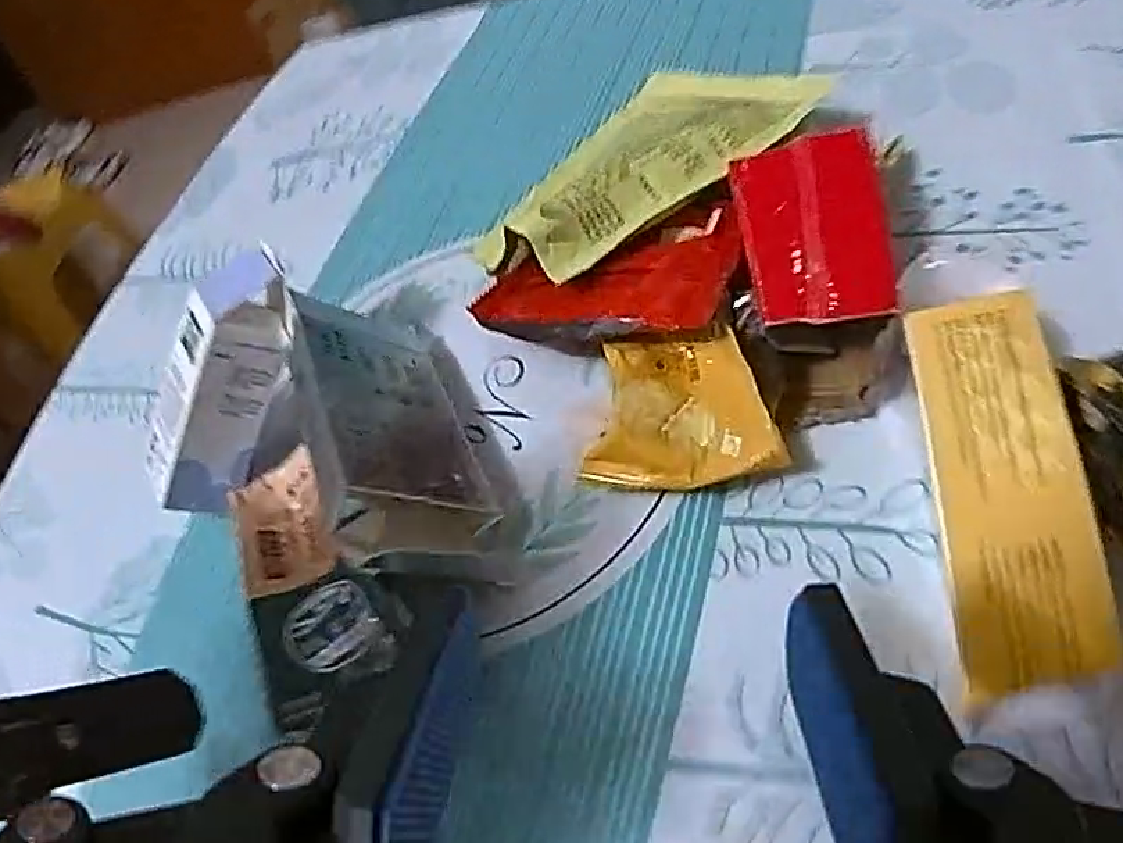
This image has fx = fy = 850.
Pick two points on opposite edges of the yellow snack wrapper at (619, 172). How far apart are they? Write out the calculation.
Physical span ≈ 15.3 cm
Opposite edges: (482, 265), (761, 77)
Span in the image = sqrt((761 - 482)^2 + (265 - 77)^2) = 336 px
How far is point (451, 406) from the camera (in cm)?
30.9
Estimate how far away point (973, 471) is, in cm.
20.3
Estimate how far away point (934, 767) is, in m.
0.08
